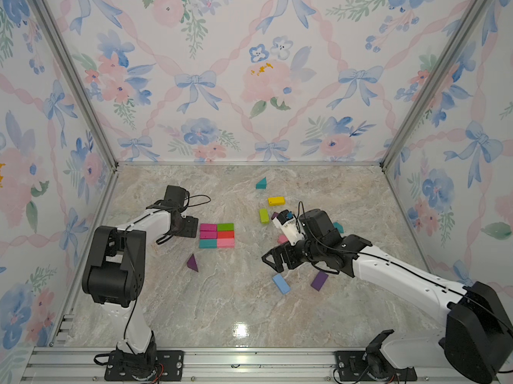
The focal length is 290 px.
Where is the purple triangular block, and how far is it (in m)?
(191, 263), 0.923 m
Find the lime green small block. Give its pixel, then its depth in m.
(264, 213), 1.063 m
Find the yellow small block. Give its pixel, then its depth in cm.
(273, 202), 109.8 cm
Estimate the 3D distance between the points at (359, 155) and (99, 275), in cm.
112.5
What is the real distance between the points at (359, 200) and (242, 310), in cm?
62.4
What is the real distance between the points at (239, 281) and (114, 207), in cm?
55.8
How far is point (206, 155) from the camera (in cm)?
123.9
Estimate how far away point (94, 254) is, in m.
0.52
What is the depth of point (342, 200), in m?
1.12
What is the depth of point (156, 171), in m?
1.21
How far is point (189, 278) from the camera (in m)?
0.91
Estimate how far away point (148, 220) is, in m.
0.64
